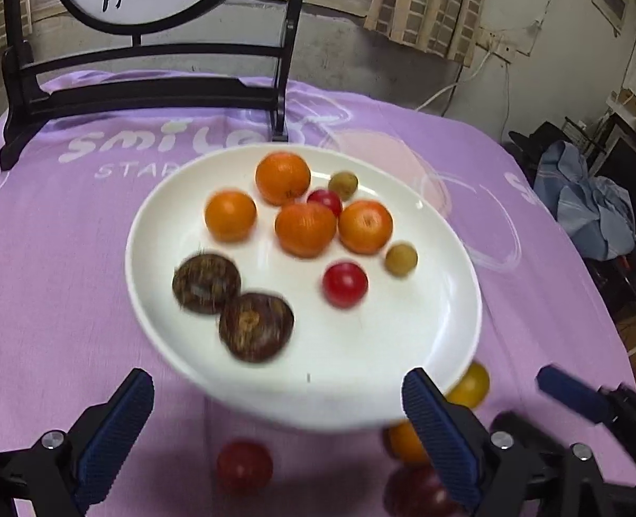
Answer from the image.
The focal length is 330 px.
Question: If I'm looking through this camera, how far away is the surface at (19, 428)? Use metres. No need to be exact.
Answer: Close to 0.11 m.

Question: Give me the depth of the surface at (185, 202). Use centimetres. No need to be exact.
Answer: That's 24 cm.

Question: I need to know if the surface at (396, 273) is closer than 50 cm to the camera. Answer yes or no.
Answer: yes

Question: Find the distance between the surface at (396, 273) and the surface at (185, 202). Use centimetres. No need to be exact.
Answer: Roughly 17 cm.

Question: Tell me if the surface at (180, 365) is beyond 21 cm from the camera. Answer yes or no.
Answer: no

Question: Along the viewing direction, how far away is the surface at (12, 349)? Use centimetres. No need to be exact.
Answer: The depth is 14 cm.

